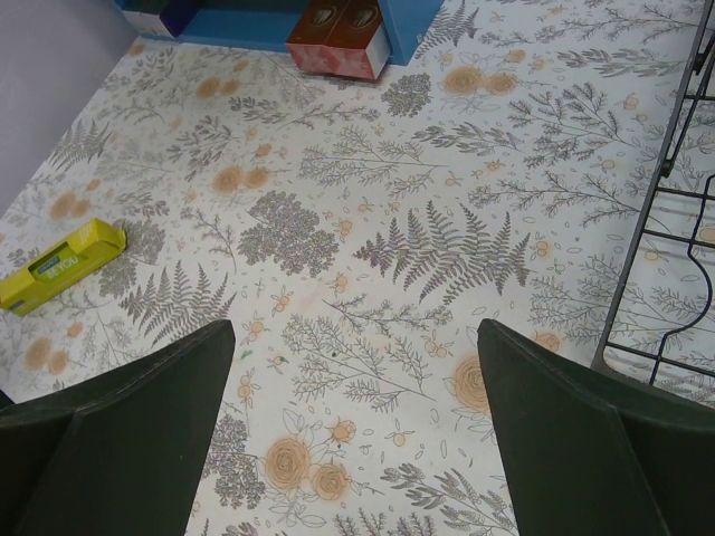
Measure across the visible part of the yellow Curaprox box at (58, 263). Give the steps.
True size ≈ 4.8 cm
Edge pixels: (49, 249), (71, 284)
Size in the image = √((71 - 49)² + (284 - 249)²) = 41 px
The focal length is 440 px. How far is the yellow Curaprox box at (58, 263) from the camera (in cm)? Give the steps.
Depth = focal length × true size / size in the image = 440 × 4.8 / 41 = 51.5 cm
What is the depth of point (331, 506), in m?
0.336
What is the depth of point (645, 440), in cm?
6.2
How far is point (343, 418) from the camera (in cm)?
36.1
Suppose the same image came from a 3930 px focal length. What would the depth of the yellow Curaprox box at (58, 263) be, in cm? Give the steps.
Depth = focal length × true size / size in the image = 3930 × 4.8 / 41 = 460.1 cm
